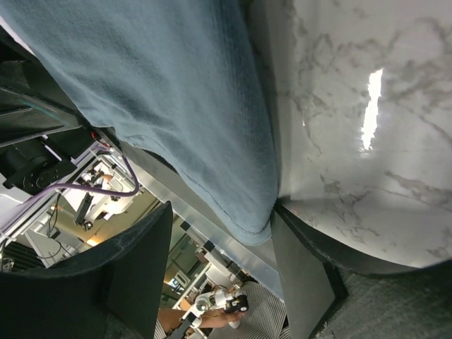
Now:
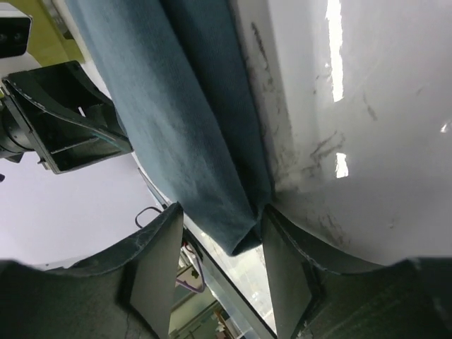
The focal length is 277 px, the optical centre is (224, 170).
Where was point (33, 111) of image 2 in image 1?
out of view
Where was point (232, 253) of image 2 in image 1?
moved
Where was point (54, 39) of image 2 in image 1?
out of view
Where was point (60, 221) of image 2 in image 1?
out of view
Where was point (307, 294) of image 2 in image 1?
on the gripper
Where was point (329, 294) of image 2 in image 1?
on the gripper
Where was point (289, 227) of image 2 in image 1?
on the gripper
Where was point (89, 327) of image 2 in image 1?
on the gripper
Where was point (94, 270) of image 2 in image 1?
on the gripper
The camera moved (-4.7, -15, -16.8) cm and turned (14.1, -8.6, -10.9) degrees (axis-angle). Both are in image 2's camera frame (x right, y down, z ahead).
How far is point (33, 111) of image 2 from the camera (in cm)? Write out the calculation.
In image 1: out of view, so can't triangulate
Depth by eye ≈ 25.8 cm
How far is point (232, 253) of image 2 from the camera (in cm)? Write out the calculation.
In image 1: it moved, so can't triangulate
Depth by eye ≈ 14.5 cm
